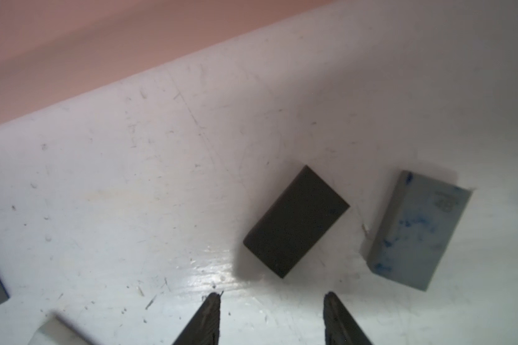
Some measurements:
**Question:** When the blue-stained grey eraser located at [417, 229] is spotted after the black eraser located at [296, 223] during a straight side-to-side glance across the photo, toward which side, left or right, is the glance moving?
**Answer:** Right.

**Question:** Reading this photo right to left, which comes first, the blue-stained grey eraser located at [417, 229] or the black eraser located at [296, 223]?
**Answer:** The blue-stained grey eraser.

